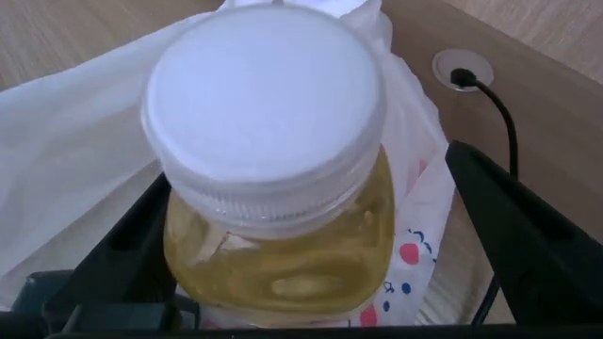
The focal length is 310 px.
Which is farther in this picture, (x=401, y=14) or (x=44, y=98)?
(x=401, y=14)

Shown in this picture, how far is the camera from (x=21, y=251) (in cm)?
18.9

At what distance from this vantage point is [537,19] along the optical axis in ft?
1.049

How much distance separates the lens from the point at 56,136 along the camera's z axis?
19.6cm

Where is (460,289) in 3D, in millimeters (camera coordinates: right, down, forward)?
(112, 85, 215)

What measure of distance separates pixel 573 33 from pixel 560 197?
178 millimetres

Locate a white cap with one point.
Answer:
(263, 104)

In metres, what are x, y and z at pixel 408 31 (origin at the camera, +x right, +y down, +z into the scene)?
(0.130, -0.166, 0.371)

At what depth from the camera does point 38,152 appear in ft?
0.621

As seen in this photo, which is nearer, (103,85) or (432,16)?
(103,85)

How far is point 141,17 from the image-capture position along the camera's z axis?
14.14 inches

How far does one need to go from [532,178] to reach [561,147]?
54 mm

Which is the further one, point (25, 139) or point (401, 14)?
point (401, 14)

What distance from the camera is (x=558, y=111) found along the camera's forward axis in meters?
0.305

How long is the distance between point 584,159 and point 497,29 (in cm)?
18.9

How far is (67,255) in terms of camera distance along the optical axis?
7.89 inches

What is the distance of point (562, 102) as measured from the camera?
0.312 metres

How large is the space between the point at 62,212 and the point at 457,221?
0.941 ft
